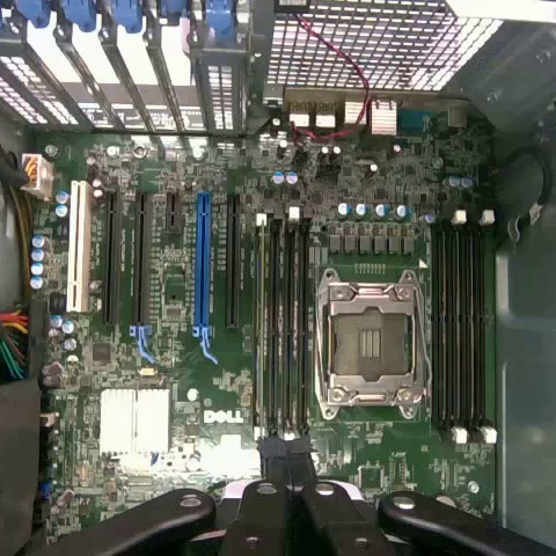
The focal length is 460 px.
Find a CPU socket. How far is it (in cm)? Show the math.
Position in the image: (371, 359)
Opposite edges: (371, 284), (371, 404)
Span in pixels = 404 - 284 = 120 px
Real span ≈ 8.3 cm
Distance = focal length * real span / span in pixels = 460 * 8.3 / 120 = 31.8 cm
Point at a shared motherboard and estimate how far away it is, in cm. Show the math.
Position in the image: (242, 292)
Opposite edges: (48, 336), (492, 312)
Span in pixels = sqrt((492 - 48)^2 + (336 - 312)^2) = 445 px
Real span ≈ 30.6 cm
Distance = focal length * real span / span in pixels = 460 * 30.6 / 445 = 31.6 cm
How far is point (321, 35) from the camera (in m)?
0.233
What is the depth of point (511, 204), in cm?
31.1
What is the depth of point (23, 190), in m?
0.295
